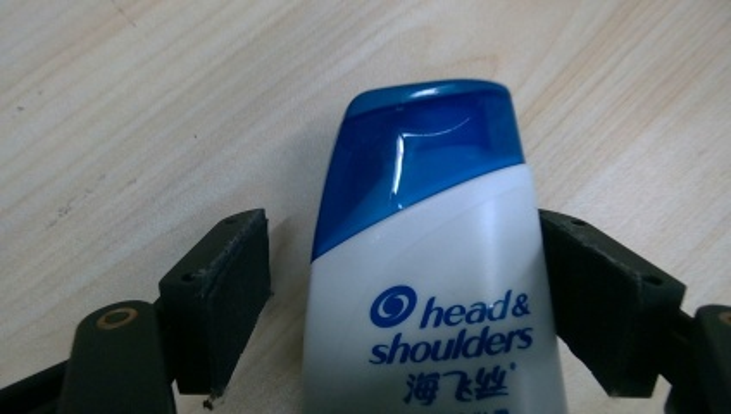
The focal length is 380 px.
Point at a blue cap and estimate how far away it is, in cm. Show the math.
Location: (428, 135)
Opposite edges: (326, 182), (509, 97)
Span in the image = sqrt((509 - 326)**2 + (182 - 97)**2) = 202 px
Real span ~ 4.6 cm
Depth = focal length * real span / span in the image = 380 * 4.6 / 202 = 8.7 cm
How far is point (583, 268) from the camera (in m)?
0.073
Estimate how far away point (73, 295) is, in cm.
10.5
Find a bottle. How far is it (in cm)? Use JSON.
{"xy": [430, 333], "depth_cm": 7.4}
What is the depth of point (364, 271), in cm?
7.7
